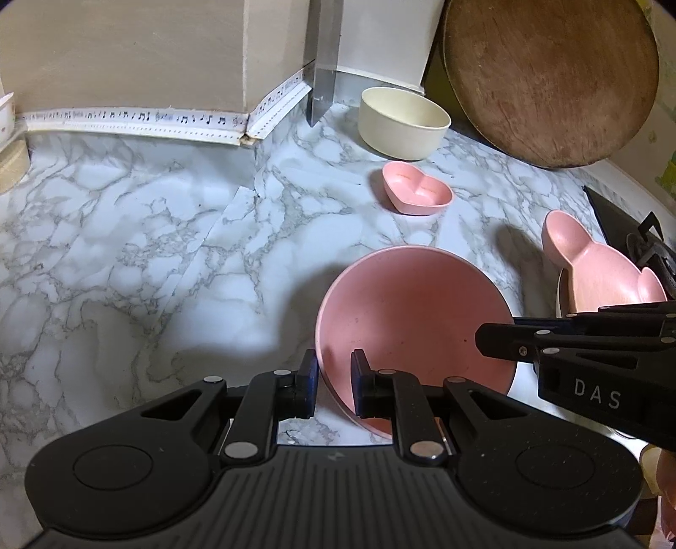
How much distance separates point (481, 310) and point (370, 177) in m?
0.206

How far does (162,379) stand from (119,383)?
3.5cm

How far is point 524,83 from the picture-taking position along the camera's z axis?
1.059 feet

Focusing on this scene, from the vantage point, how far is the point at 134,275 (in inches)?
8.66

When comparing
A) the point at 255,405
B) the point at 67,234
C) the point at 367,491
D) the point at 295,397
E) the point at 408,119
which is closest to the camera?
the point at 367,491

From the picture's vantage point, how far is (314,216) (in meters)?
0.282

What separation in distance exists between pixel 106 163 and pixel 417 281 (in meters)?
0.369

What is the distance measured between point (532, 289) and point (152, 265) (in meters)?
0.353

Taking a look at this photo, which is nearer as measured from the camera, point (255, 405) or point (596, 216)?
point (255, 405)

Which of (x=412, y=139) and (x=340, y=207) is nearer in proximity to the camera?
(x=340, y=207)

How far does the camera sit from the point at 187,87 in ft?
0.721

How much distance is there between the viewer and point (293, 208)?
0.284 meters

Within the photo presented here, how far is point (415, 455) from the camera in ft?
0.187

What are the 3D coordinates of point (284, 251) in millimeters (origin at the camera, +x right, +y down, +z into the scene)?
(-41, -24, 255)

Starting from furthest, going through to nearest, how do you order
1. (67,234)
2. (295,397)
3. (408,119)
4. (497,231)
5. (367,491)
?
1. (408,119)
2. (497,231)
3. (67,234)
4. (295,397)
5. (367,491)

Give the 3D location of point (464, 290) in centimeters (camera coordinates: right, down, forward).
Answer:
(7.9, 0.5, 18.1)

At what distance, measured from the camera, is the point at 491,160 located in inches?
16.13

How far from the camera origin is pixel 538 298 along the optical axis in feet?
0.884

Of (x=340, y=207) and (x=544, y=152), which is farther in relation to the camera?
(x=544, y=152)

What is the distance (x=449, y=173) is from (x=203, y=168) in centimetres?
28.6

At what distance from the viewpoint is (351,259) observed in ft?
0.854

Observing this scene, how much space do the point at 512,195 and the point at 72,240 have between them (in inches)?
20.42

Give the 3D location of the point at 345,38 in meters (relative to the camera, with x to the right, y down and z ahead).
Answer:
(0.016, -0.343, 0.350)
